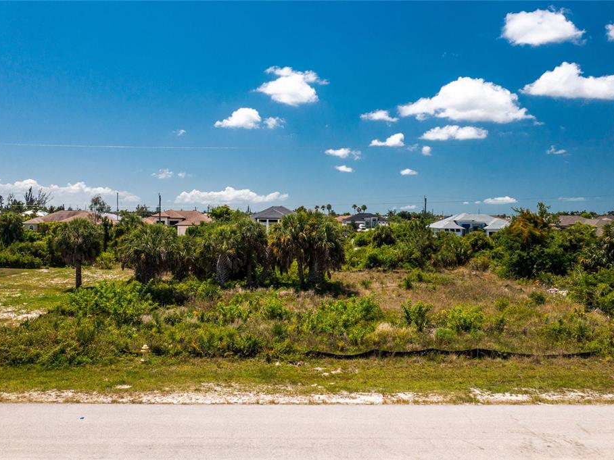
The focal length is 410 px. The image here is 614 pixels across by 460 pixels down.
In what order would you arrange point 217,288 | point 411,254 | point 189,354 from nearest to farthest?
point 189,354, point 217,288, point 411,254

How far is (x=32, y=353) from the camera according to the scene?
1112 cm

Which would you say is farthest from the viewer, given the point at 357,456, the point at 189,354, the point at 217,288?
the point at 217,288

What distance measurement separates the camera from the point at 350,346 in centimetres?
1278

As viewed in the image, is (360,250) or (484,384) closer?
(484,384)

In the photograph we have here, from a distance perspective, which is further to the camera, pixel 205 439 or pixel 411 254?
pixel 411 254

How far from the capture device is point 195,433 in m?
7.40

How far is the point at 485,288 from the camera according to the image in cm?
2548

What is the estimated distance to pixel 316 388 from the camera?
31.9 ft

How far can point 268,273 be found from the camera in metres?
27.4

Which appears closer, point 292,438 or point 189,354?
point 292,438

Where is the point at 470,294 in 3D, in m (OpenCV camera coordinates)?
(9.19, 3.63, 23.12)

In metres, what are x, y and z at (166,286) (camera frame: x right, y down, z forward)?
(-7.24, 2.94, 21.06)

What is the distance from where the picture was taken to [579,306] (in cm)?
1962

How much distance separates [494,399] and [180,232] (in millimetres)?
63110

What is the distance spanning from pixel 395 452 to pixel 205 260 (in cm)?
1897

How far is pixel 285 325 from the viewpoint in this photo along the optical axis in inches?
566

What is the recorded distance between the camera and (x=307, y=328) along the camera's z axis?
13.9m

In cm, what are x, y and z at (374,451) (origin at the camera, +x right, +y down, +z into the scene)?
(115, 375, 693)

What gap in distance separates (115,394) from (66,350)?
10.8 feet

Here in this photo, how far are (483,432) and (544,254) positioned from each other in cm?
2581

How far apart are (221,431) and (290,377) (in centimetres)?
321

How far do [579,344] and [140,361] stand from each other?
13323mm
